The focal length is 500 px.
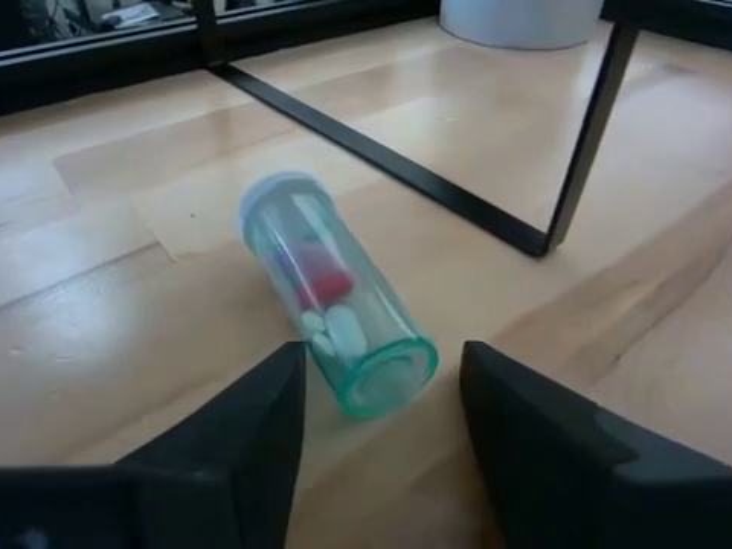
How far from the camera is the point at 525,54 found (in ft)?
0.969

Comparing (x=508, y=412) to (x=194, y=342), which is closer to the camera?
(x=508, y=412)

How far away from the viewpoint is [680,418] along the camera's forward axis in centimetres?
9.3

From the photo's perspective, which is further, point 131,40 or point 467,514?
point 131,40

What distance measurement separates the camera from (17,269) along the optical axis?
120mm

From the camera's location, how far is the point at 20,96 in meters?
0.222

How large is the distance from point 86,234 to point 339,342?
0.089m

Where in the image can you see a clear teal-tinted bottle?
[336, 298]

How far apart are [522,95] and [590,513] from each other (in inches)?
8.81

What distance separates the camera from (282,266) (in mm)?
100

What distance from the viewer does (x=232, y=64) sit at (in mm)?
271

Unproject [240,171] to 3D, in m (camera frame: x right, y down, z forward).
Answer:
(-0.041, -0.034, 0.159)

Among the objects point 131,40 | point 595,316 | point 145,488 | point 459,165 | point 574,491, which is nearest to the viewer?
point 145,488

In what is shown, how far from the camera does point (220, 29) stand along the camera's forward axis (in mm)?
269

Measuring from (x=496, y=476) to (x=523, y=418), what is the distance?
0.057 feet

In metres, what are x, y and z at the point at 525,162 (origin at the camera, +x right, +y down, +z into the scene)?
(0.053, -0.038, 0.169)

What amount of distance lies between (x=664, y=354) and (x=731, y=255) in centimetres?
4.6

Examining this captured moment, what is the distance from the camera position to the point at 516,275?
12.4 centimetres
